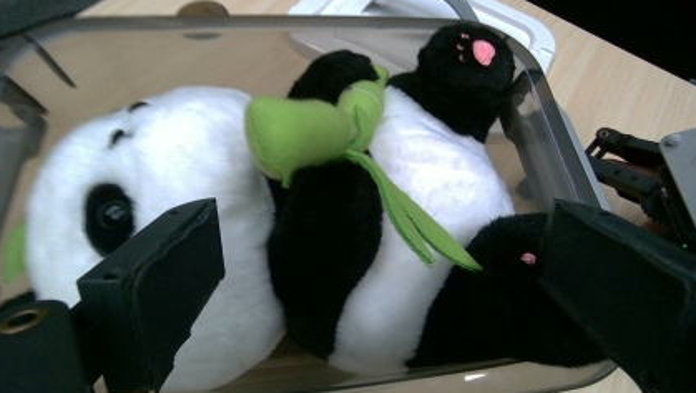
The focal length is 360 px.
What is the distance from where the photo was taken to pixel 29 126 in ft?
0.494

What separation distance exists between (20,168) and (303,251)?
119 millimetres

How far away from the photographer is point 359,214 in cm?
13.3

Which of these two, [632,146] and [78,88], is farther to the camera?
[632,146]

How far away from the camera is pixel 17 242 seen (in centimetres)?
13.7

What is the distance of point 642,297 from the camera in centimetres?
6.4

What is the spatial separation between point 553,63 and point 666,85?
0.117m

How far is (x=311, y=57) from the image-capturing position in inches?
7.12

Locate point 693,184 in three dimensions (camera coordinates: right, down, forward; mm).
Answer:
(159, -5, 165)

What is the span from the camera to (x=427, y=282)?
0.133m

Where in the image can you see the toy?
(248, 204)

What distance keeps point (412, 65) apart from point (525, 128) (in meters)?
0.064

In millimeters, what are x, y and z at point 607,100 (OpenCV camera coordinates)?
(248, -92, 342)

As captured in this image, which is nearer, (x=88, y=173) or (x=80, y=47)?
(x=88, y=173)

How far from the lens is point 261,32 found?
0.168m

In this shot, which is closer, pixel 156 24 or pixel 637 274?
pixel 637 274

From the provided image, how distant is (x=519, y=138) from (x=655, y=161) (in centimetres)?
12.3

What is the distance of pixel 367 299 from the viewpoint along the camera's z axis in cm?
13.6
